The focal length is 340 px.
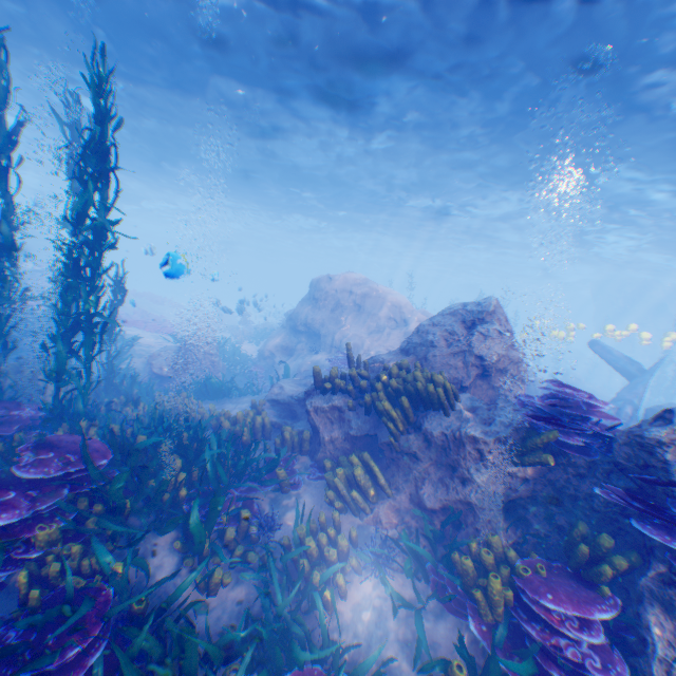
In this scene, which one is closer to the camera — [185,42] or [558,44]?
[558,44]

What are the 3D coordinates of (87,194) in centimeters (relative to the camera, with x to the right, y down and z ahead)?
(-419, -239, 564)

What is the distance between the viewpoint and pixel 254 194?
31.9m

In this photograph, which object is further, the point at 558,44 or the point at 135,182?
the point at 135,182

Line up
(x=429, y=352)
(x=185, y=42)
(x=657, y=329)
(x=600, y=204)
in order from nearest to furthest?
(x=429, y=352), (x=185, y=42), (x=600, y=204), (x=657, y=329)

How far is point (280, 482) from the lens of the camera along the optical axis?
20.0 ft

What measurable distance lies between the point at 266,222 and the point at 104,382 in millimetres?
37430

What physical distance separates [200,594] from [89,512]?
5.93 feet

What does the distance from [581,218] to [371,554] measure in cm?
2746

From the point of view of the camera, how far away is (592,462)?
455 cm

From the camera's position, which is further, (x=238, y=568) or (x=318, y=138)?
(x=318, y=138)

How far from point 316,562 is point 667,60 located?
15974 millimetres

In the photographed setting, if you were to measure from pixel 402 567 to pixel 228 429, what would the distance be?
4.05 metres

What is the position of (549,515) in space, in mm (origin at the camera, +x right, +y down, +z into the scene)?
(2930, 2462, 4676)

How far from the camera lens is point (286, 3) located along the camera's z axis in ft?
33.8

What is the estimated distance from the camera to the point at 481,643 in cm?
392

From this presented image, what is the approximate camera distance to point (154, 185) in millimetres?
34812

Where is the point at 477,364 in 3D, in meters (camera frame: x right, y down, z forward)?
(2.84, 0.55, 6.86)

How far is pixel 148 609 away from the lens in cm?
418

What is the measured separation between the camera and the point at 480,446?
494 cm

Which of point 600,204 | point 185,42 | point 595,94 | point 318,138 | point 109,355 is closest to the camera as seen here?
point 109,355

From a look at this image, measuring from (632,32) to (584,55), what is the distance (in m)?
1.18

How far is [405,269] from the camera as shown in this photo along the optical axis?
66.2m
